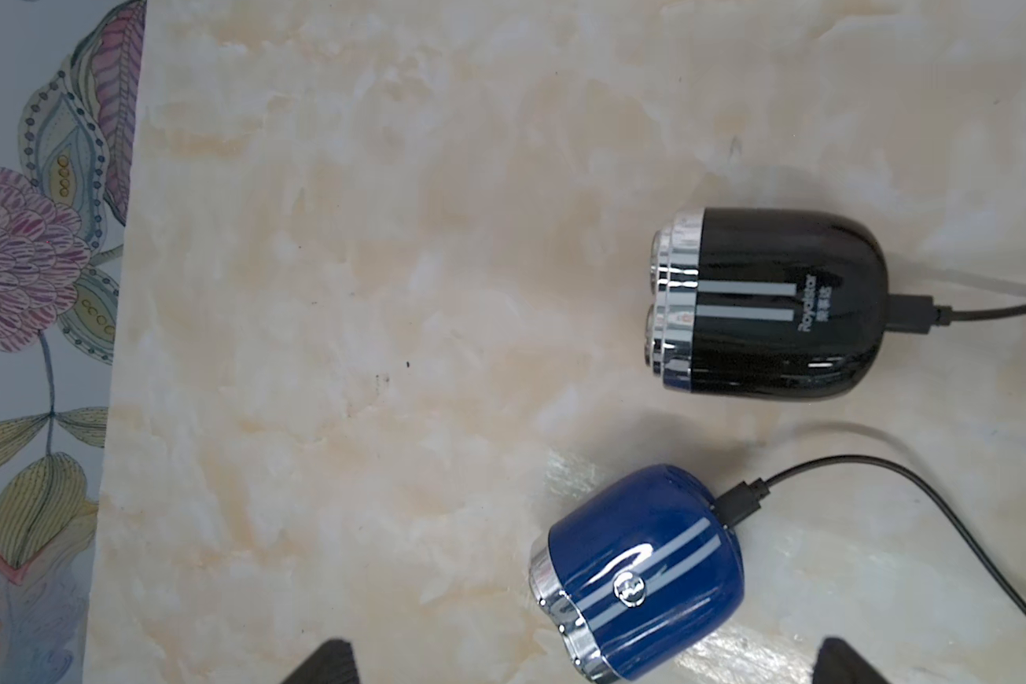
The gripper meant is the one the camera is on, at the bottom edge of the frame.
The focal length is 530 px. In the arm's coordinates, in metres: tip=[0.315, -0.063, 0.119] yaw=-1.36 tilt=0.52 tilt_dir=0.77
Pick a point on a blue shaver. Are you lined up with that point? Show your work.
Blue shaver: at (645, 572)
Spot straight below the gripper: (657, 534)
Offset right in the picture: about -0.004 m
Offset up in the picture: about -0.011 m
Picture right, in the arm's axes = (cos(yaw), sin(yaw)) = (cos(-1.36), sin(-1.36)) = (0.209, -0.978)
Picture up, in the arm's axes = (-sin(yaw), cos(yaw)) = (0.978, 0.209)
Move = offset right * picture right + offset up * picture up = -0.004 * (0.209, -0.978) + (-0.011) * (0.978, 0.209) = (-0.012, 0.002) m
New position = tip + move = (0.315, -0.063) + (-0.012, 0.002) = (0.303, -0.061) m
Length of the move = sqrt((-0.012)^2 + 0.002^2) = 0.012 m
Lined up (within 0.02 m)? 0.012 < 0.02, so yes
